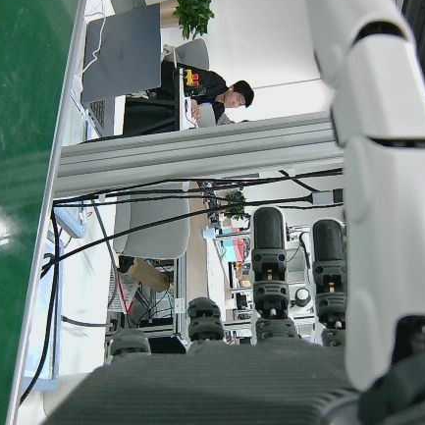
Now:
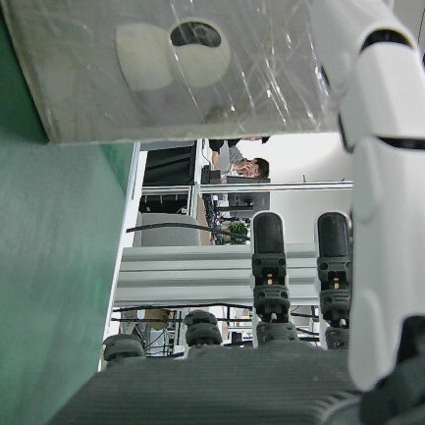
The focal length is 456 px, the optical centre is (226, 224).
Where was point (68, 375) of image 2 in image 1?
[10, 170]
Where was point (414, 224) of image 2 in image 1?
moved
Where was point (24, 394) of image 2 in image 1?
out of view
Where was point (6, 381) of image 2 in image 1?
out of view
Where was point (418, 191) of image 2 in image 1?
moved
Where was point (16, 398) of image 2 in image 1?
out of view
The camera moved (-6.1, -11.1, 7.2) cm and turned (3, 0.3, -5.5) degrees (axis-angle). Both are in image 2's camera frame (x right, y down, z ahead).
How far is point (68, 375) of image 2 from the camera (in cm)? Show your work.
In image 1: (10, 170)
Lens distortion: small
Without the rotation = (10, 170) rotated by (-3, -0.3, 5.5) degrees = (13, 173)
Disparity in y = 173 - 375 = -202 px
Pixels from centre = 173 - 224 = -51 px
Depth = (focal length · move down - pixels from centre · move ahead) / disparity = (456 · (-11.1) - (-51) · 7.2) / (-202) = (-5061.6 - (-367.2)) / (-202) = -4694.4 / (-202) = 23.2 cm
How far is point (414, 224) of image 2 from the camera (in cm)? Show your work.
In image 1: it moved, so can't triangulate
Estimated depth ≈ 8.8 cm
